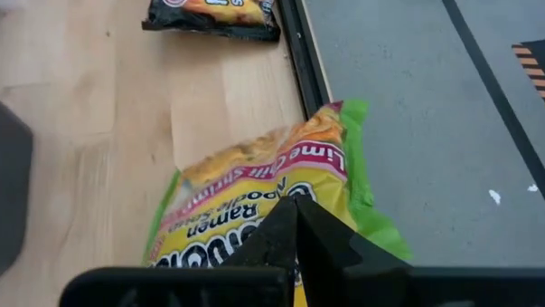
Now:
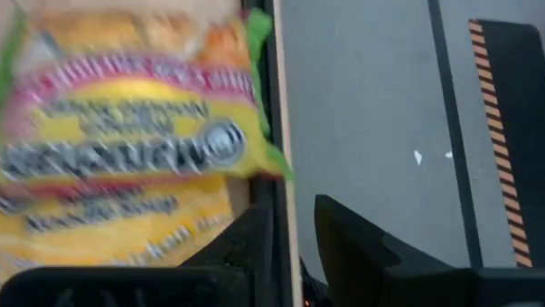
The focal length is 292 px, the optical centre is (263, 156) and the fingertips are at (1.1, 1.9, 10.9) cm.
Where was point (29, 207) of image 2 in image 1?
out of view
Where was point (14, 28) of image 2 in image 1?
[172, 185]
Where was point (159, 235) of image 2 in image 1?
out of view
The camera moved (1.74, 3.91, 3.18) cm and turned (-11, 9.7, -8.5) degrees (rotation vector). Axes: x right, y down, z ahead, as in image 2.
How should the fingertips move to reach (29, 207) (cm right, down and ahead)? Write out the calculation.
Match in image 1: out of view, so can't triangulate
Depth by eye ≈ 13.3 cm
Right of the camera ≈ -10.8 cm
Down from the camera ≈ 2.4 cm
From the fingertips = (right, down, depth) − fingertips = (-10.8, 2.4, 13.3) − (1.1, 1.9, 10.9) = (-11.9, 0.5, 2.4) cm
Would closing now pinch that exact spot? no
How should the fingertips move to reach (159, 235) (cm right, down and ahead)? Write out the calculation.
Match in image 1: out of view, so can't triangulate
Depth by eye ≈ 14.2 cm
Right of the camera = (x − centre x) × depth / focal length = (159 − 263) × 14.2 / 292 = -5.1 cm
Down from the camera = (y − centre y) × depth / focal length = (235 − 156) × 14.2 / 292 = 3.8 cm
From the fingertips = (right, down, depth) − fingertips = (-5.1, 3.8, 14.2) − (1.1, 1.9, 10.9) = (-6.2, 1.9, 3.3) cm
Would closing now pinch that exact spot? no
